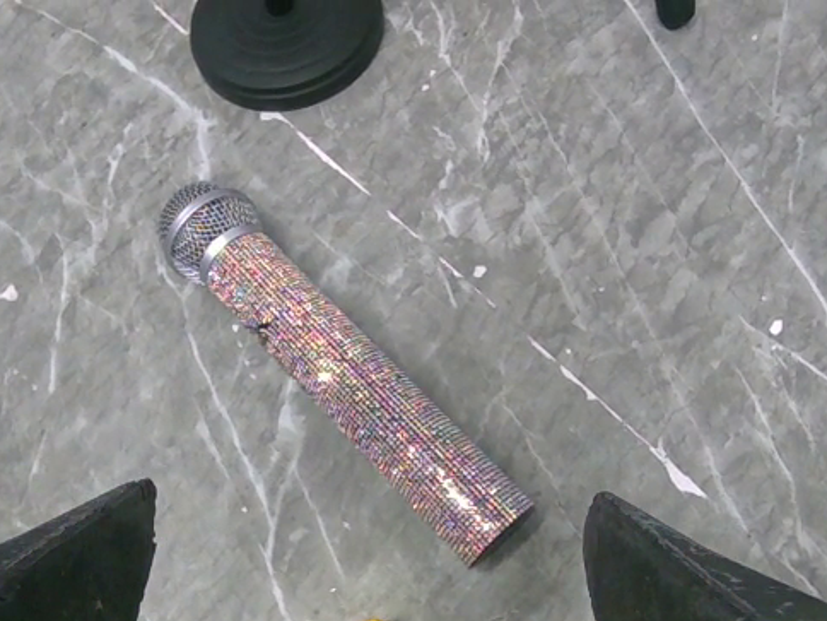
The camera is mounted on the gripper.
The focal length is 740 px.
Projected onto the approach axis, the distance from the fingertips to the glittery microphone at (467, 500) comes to 3.3 inches.
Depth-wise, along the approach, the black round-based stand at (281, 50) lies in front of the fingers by 13.3 inches.
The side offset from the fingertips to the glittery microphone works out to 1.3 inches right.
